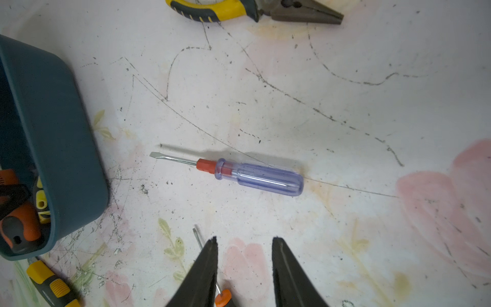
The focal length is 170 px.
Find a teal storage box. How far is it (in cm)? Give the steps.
Pixel: (46, 141)
Opposite edges: (54, 55), (54, 244)
Apparent size = 244 - 55 = 189 px
Actual size ≈ 21.5 cm
Depth = focal length · actual size / apparent size = 170 · 21.5 / 189 = 19.3 cm
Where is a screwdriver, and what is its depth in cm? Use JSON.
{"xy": [277, 180], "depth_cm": 15.0}
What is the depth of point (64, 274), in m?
0.301
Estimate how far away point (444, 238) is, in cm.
13.3
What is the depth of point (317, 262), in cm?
16.5
